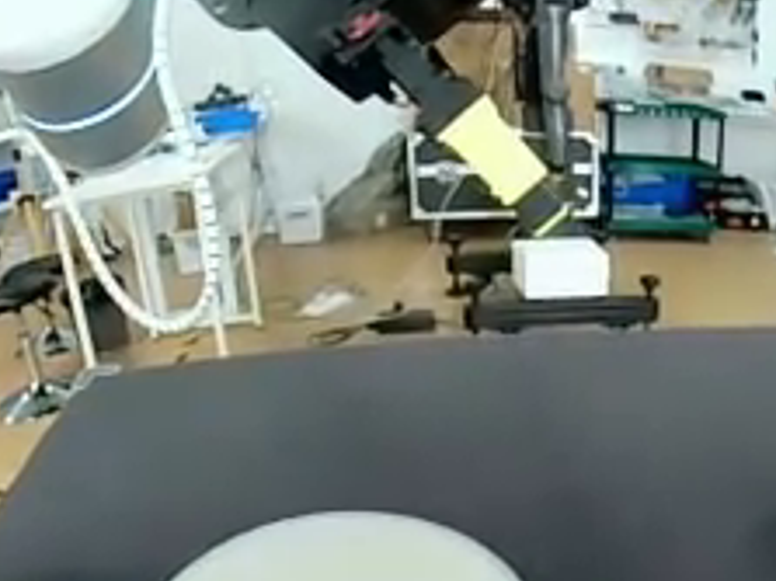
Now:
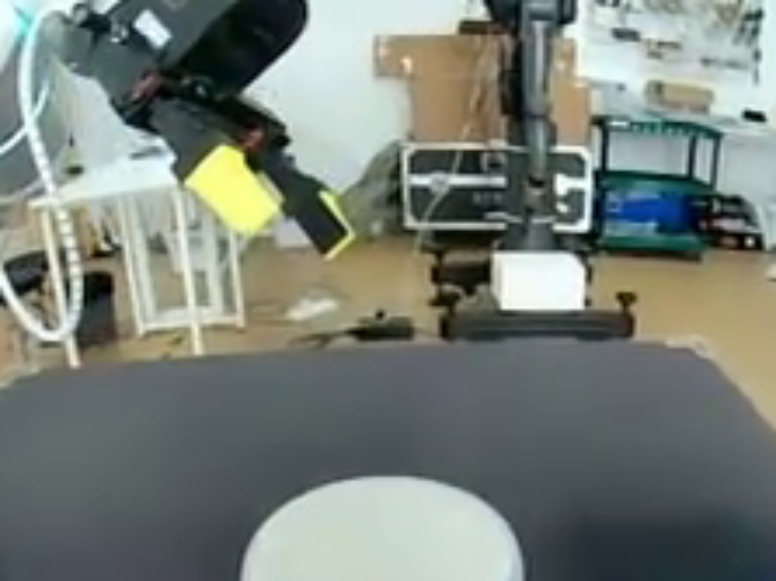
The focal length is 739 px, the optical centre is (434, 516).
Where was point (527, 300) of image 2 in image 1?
[550, 288]
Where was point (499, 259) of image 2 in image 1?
[519, 247]
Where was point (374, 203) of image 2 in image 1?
[379, 195]
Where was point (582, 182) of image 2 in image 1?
[589, 167]
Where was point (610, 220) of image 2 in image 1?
[618, 205]
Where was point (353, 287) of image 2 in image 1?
[366, 280]
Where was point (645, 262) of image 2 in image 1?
[654, 245]
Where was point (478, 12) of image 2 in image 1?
hidden
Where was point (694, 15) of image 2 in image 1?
out of view
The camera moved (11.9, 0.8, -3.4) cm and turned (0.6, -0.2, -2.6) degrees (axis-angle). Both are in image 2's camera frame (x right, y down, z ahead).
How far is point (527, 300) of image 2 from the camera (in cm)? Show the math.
In image 1: (550, 288)
Lens distortion: too large to triangulate
Depth ~ 236.3 cm
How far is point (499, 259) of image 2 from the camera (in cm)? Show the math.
In image 1: (519, 247)
Lens distortion: too large to triangulate
Depth ~ 235.2 cm
